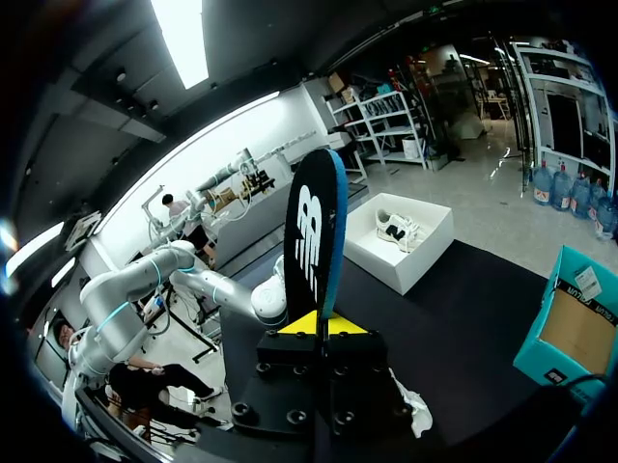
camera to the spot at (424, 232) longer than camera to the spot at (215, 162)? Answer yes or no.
No

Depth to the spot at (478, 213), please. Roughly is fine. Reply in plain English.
Close to 6 ft.

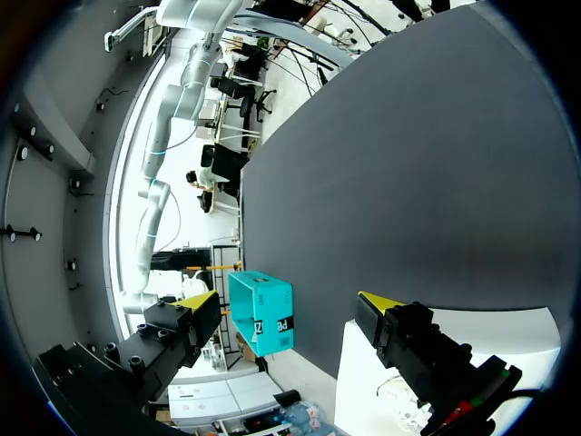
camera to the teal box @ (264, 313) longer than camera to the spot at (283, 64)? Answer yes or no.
No

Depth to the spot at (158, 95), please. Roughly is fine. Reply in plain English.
Close to 9 ft.

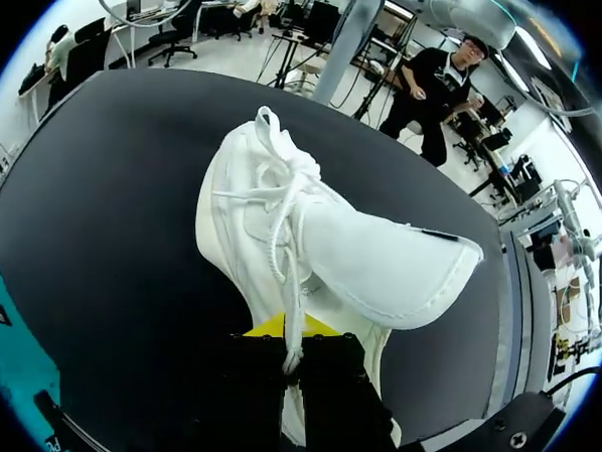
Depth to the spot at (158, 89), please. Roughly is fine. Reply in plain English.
Close to 1 ft.

